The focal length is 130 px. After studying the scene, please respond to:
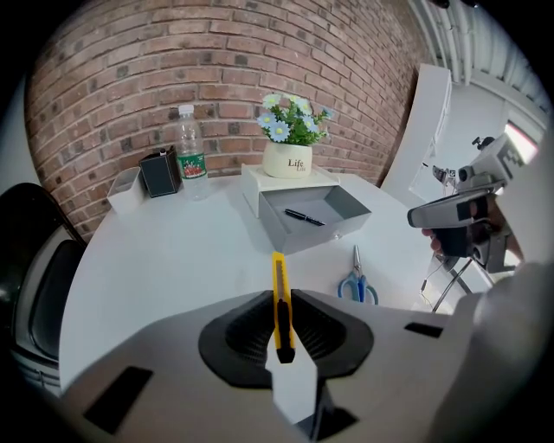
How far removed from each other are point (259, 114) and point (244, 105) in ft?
0.202

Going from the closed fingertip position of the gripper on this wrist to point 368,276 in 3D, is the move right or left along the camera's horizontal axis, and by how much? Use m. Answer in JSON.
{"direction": "right", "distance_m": 0.158}

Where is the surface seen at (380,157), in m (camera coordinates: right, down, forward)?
(0.854, -0.559, 0.875)

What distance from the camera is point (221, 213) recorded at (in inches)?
11.38

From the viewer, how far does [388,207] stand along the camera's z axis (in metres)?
0.466

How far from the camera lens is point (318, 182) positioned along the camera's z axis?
12.40 inches

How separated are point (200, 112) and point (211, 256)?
1.410 feet

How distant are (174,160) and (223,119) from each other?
0.671 ft

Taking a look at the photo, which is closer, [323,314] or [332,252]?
[323,314]

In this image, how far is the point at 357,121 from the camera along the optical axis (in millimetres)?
563

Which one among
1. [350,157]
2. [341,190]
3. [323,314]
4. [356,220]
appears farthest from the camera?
[350,157]

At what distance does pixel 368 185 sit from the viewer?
25.18 inches

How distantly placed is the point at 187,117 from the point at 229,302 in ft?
1.130

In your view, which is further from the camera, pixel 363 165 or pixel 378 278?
pixel 363 165

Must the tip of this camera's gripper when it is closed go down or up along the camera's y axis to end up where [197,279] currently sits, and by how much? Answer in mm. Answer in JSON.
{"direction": "down", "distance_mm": 30}

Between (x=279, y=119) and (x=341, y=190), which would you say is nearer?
(x=279, y=119)

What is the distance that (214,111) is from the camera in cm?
31.1

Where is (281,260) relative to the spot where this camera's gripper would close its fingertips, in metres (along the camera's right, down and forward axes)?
(-0.005, -0.013, 0.032)

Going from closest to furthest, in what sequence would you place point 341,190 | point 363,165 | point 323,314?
point 323,314 < point 341,190 < point 363,165

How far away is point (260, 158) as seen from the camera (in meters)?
0.490

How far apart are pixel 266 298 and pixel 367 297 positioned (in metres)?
0.190

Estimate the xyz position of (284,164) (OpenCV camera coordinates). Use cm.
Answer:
(1.1, -13.2, 27.7)

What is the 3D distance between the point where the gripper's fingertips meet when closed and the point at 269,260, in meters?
0.105

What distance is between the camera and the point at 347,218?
1.068 feet

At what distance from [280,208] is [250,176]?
0.102m

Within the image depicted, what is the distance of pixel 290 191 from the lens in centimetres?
30.1

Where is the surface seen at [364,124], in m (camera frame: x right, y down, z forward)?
(0.516, -0.605, 0.592)
